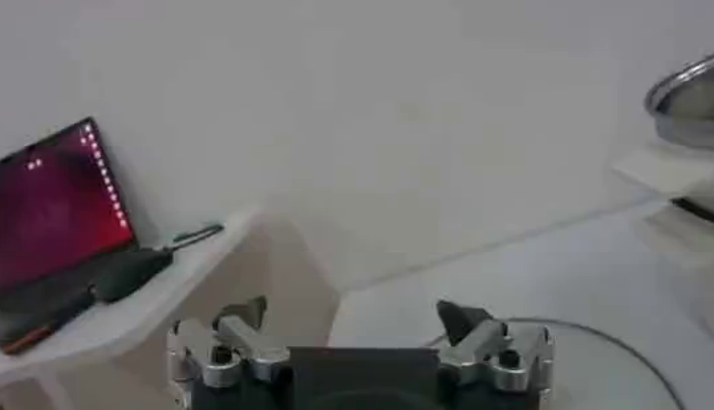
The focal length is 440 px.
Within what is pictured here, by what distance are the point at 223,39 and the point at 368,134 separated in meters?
0.276

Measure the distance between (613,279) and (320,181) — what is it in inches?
17.21

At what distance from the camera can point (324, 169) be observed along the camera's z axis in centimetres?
72.8

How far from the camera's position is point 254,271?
2.692 ft

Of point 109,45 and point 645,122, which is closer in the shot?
point 645,122

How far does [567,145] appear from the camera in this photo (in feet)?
2.153

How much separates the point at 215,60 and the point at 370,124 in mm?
273

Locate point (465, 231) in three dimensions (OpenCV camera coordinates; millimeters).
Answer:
(175, 43, 727)

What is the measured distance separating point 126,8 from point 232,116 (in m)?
0.243

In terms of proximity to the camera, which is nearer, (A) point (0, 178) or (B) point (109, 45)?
(B) point (109, 45)

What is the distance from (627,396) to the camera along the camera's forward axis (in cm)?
39.6

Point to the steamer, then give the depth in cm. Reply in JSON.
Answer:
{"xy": [713, 101], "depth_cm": 41.2}

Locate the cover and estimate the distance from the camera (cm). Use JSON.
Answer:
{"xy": [613, 385], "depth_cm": 40.9}

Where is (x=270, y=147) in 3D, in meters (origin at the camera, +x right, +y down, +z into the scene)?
(-0.147, -0.096, 0.731)

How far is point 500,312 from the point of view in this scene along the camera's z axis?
56.8cm

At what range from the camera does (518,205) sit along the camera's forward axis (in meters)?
0.698

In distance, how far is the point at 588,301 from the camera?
0.520m

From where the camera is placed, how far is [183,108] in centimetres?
72.8

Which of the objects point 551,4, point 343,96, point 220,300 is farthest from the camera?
point 220,300
